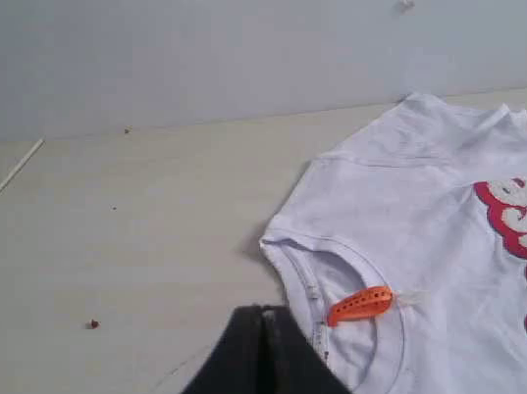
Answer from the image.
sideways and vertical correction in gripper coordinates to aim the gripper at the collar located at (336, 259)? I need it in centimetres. right: 6.6 centimetres / down: 10.7 centimetres
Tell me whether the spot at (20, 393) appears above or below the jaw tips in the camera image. below
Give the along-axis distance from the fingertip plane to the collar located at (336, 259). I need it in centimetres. approximately 26.7 centimetres
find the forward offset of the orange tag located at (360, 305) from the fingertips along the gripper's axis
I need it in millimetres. approximately 199 millimetres
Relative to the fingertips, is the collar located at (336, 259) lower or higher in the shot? higher
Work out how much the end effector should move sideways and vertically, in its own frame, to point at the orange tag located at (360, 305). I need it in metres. right: 0.073 metres / down: 0.111 metres
